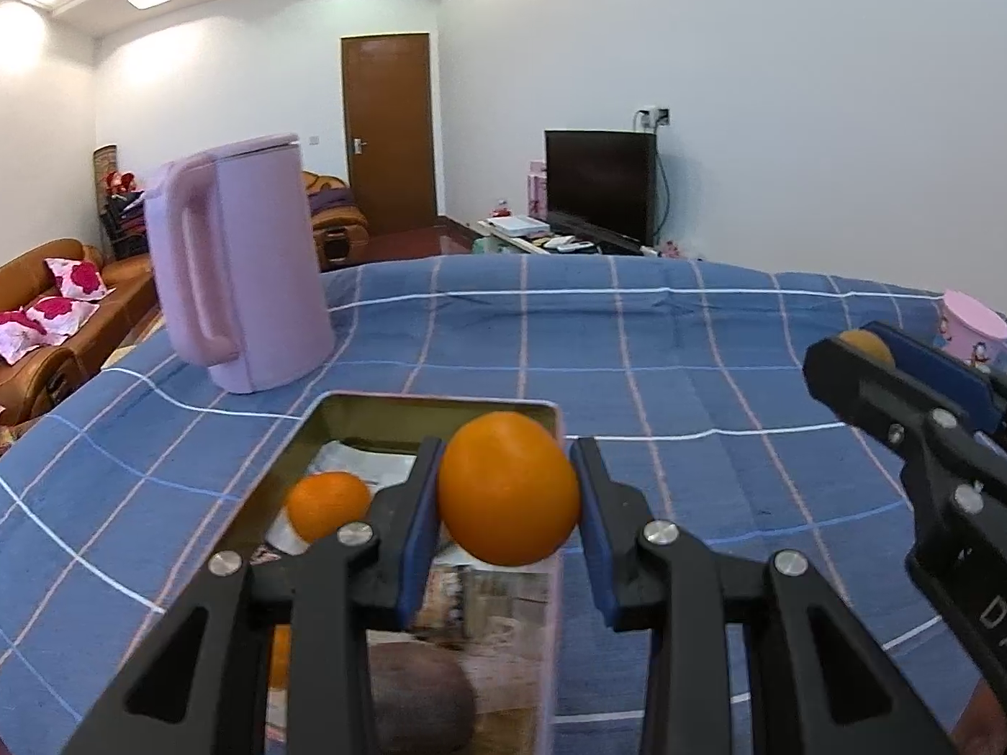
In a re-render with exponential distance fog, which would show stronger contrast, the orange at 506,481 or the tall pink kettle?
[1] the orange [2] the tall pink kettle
1
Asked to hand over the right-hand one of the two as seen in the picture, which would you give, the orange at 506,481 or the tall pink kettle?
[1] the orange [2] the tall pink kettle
1
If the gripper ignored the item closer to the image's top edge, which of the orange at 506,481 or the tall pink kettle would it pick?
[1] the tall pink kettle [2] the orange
2
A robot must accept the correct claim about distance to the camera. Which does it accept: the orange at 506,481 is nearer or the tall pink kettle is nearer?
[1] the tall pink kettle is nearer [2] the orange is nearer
2
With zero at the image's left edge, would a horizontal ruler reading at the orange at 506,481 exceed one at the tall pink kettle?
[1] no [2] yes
2
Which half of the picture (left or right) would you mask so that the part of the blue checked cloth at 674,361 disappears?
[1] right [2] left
1
